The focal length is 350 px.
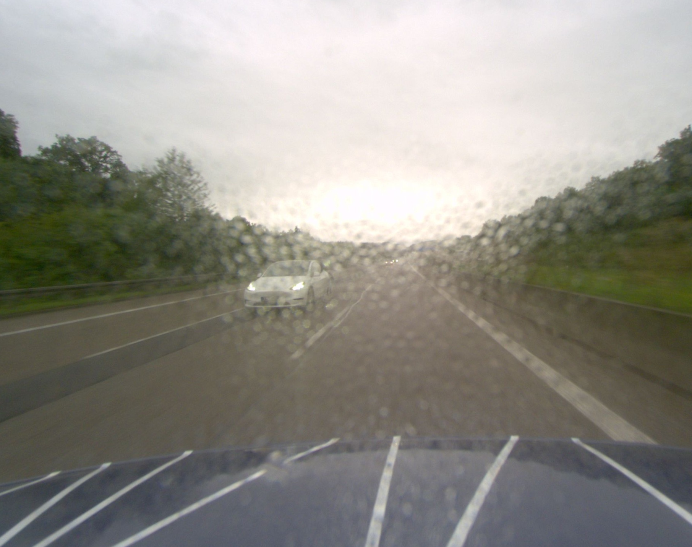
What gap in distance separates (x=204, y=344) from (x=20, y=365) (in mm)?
2798

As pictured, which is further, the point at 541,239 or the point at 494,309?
the point at 541,239

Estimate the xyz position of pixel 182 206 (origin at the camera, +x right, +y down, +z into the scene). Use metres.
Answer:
(-11.95, -5.11, 28.28)

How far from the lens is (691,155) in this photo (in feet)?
138

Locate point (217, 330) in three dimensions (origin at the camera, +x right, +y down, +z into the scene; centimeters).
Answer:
(-305, 141, 930)

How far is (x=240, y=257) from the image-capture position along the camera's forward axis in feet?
127

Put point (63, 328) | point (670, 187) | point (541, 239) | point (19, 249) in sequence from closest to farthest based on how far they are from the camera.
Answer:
point (63, 328), point (19, 249), point (670, 187), point (541, 239)

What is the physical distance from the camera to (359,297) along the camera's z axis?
15.3 m

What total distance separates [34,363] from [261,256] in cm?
3444

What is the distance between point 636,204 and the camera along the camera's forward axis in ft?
182

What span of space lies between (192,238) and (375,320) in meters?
21.8

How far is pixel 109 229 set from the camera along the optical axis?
22207 millimetres

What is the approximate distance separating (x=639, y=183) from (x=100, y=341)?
76322 mm

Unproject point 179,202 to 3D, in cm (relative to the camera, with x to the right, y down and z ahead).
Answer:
(-1249, -557, 2912)

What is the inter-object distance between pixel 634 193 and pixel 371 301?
74.7 meters

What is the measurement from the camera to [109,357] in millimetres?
7219

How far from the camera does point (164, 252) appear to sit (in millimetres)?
26114

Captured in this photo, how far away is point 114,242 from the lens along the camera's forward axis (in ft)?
75.4

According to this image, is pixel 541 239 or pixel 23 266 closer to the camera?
pixel 23 266

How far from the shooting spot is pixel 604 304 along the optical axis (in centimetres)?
534

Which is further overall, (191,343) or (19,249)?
(19,249)

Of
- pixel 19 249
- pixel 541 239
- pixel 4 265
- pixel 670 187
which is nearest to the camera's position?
pixel 4 265

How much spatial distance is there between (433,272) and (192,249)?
20.1 m
